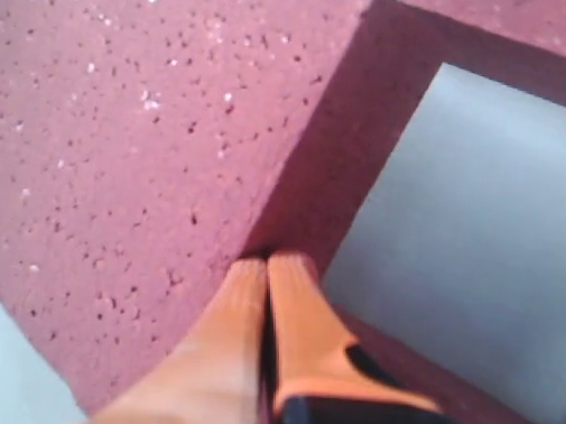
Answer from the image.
Query: Tell me the up/down offset of the speckled brick near 147,79 relative to the end effector's line of sight in the wrist image. Round it.
Result: Estimate: 0.04 m up.
Query: if the hand moves 0.0098 m straight ahead, does it still fall short of the speckled brick near 147,79
Answer yes or no.
Result: Yes.
Query: Compared with the jaws, is the speckled brick near 147,79 on the left or the right?
Result: From what I can see, left.
